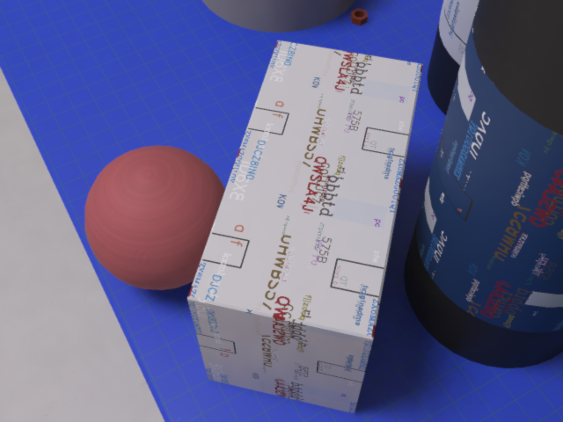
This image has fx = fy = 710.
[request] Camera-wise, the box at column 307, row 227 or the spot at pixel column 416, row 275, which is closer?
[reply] box at column 307, row 227
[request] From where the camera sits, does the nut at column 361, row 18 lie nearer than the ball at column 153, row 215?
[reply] No
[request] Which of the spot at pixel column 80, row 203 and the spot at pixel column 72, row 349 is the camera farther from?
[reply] spot at pixel column 72, row 349
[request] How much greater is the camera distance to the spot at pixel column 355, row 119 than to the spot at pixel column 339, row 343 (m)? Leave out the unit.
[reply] 0.045
